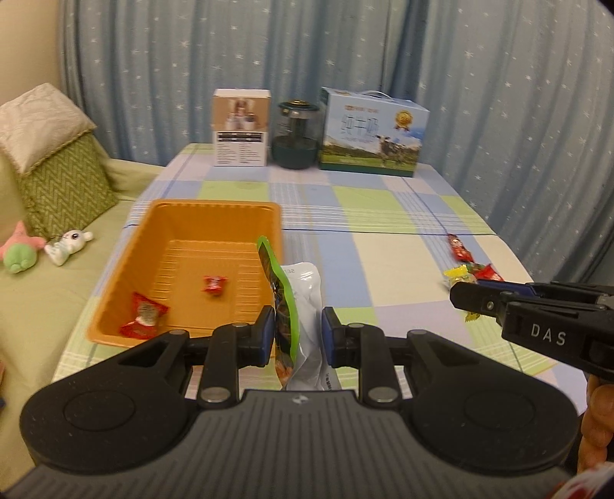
### Can you tell how far the surface at x=492, y=166 is from the camera? Report lengths in inches. Tell me briefly.
Around 33.2 inches.

### More than 50 inches between the camera and the surface at x=442, y=57?
No

### nearer the camera? the surface at x=374, y=83 or the surface at x=350, y=303
Answer in a sentence.
It's the surface at x=350, y=303.

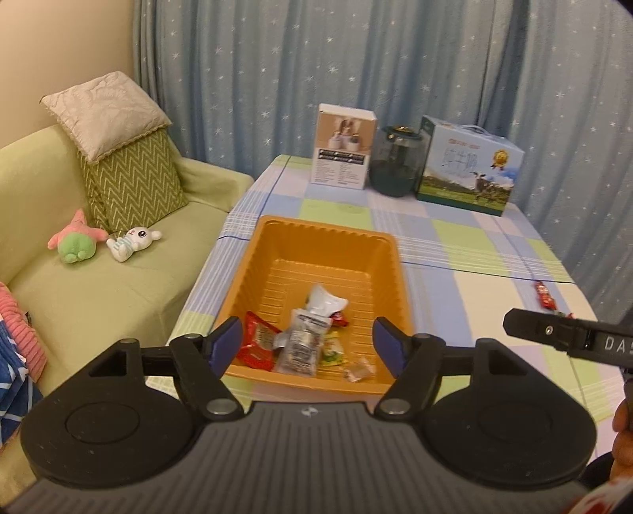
### Can you tell how far the surface at x=506, y=97 is from the camera? Report lengths in inches. Tell me briefly.
Around 27.6 inches.

### More than 40 inches between the camera and the surface at x=469, y=23?
No

### nearer the camera? the surface at x=419, y=53 or the surface at x=211, y=322
Answer in a sentence.
It's the surface at x=211, y=322.

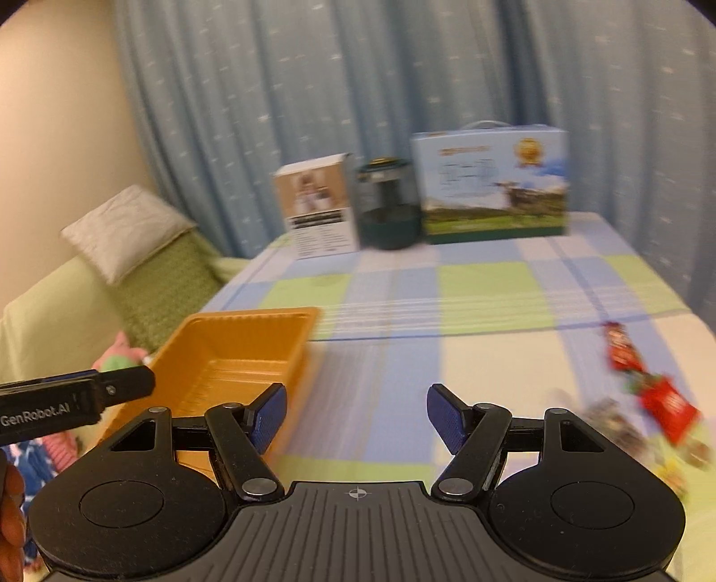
### Can you tell how far the surface at x=187, y=96 is from the camera? Report lengths in inches. Tell me briefly.
Around 40.0 inches.

### More than 10 inches between the camera and the surface at x=91, y=406?
No

### nearer the camera? the surface at x=255, y=154 or the surface at x=181, y=434
Answer in a sentence.
It's the surface at x=181, y=434.

